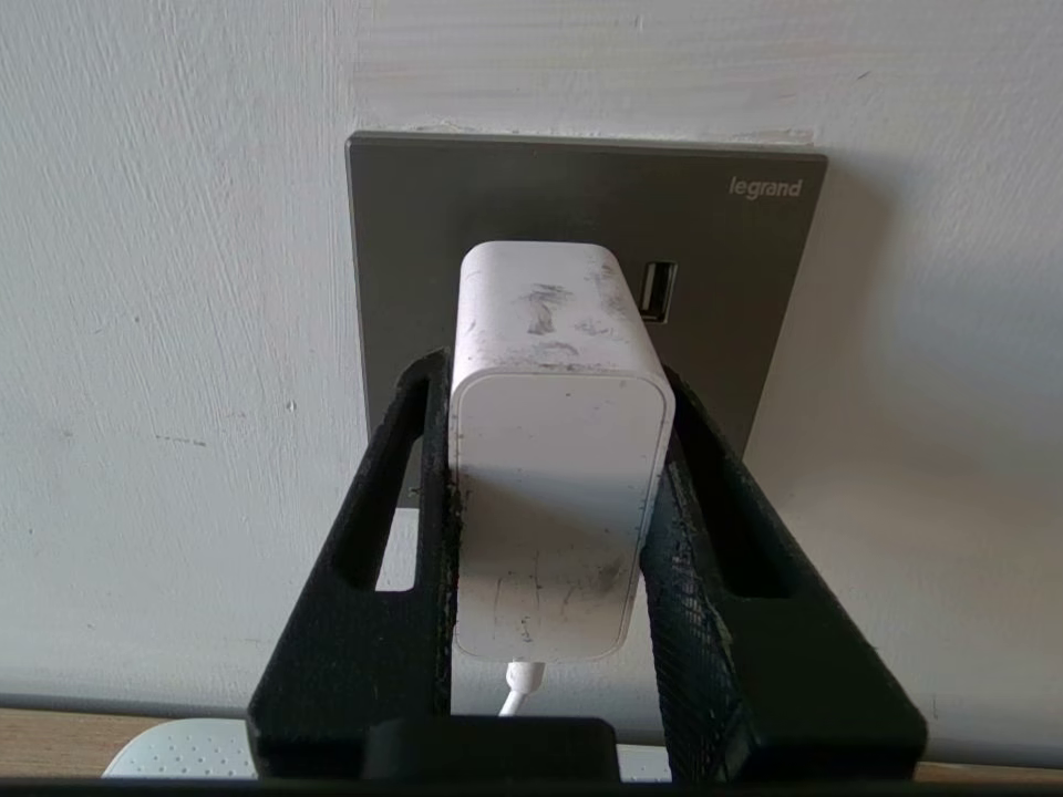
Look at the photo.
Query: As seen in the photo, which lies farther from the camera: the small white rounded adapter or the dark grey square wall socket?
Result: the dark grey square wall socket
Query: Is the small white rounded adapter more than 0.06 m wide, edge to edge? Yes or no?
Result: no
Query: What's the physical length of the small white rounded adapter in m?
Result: ~0.071 m
